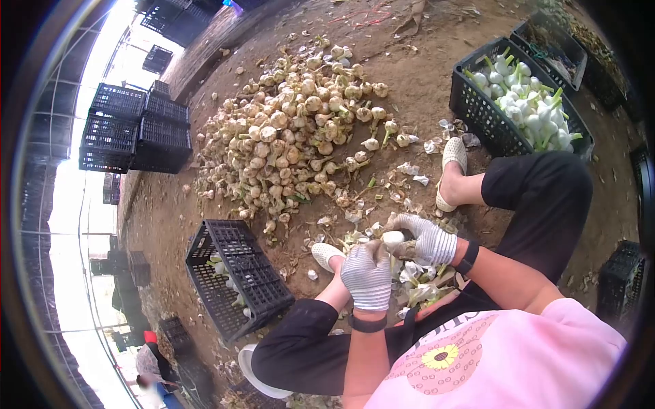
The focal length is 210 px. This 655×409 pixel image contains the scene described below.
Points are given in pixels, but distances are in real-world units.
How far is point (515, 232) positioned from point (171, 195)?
1928 millimetres

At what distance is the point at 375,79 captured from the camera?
27.11 inches

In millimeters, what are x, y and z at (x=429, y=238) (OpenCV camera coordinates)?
(155, 49, 323)

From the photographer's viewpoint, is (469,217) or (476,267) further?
(469,217)

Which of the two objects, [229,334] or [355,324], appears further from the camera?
[229,334]

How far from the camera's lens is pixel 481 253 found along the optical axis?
0.282m

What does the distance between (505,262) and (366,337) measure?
0.879ft

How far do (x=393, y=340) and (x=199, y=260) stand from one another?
0.864 meters

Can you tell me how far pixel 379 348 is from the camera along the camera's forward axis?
301 millimetres

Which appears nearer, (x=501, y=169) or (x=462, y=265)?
(x=462, y=265)

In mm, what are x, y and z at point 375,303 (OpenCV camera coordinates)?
(64, 152, 312)

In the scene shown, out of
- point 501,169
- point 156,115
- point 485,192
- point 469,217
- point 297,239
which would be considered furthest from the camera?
point 156,115

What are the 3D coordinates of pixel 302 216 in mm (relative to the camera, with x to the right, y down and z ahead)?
(-130, 25, 791)

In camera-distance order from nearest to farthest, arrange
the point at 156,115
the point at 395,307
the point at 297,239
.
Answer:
the point at 395,307 < the point at 297,239 < the point at 156,115

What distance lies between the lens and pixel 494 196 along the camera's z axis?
1.152 ft

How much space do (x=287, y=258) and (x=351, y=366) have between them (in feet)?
1.808

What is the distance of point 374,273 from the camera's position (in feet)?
1.022

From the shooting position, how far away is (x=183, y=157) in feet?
3.736

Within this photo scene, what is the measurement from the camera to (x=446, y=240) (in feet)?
1.025

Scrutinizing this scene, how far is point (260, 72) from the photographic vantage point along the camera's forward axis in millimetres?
929

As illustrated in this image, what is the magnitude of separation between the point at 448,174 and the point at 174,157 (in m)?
1.571

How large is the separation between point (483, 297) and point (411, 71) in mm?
797

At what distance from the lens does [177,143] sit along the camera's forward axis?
1.041m
